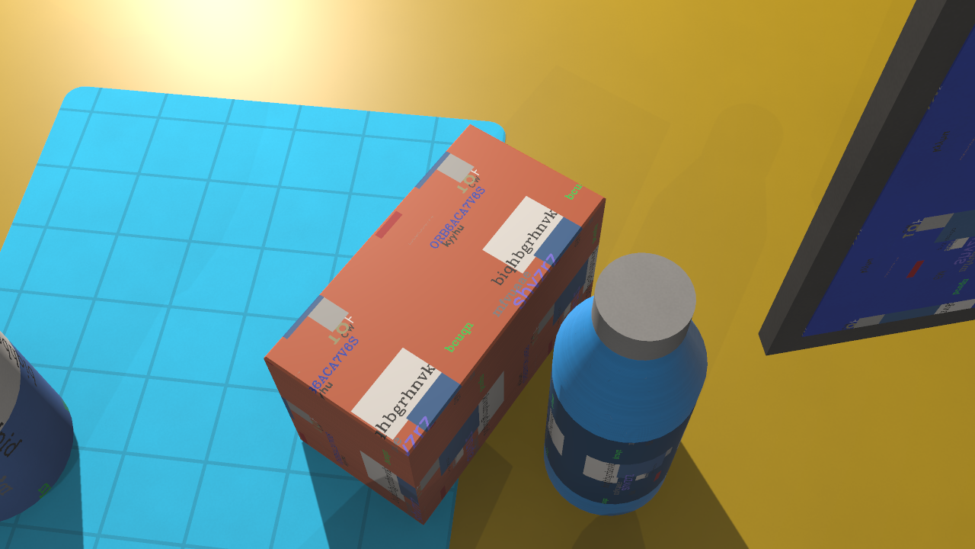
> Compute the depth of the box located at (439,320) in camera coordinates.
36.6 cm
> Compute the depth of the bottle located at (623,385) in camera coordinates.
32.0 cm
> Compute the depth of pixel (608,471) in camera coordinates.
36.7 cm
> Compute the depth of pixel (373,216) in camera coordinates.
48.3 cm
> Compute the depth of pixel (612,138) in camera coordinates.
50.4 cm
